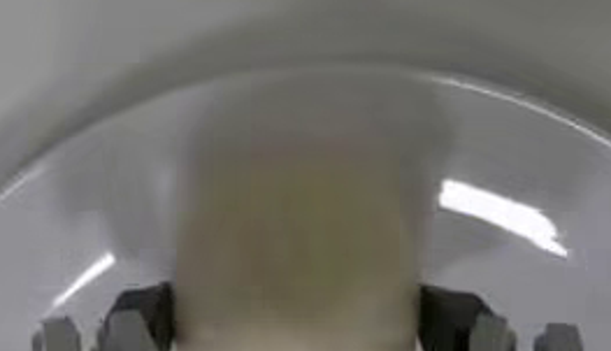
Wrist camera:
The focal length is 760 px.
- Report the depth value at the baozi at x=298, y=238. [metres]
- Somewhere near 0.235 metres.
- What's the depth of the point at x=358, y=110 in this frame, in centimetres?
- It's about 22.7 centimetres away.
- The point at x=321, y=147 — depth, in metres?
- Looks like 0.231 metres.
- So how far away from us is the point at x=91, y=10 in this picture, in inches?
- 9.5 inches.
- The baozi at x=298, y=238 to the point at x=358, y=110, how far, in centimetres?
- Somewhere around 4.3 centimetres.
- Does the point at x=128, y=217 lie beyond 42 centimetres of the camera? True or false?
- false
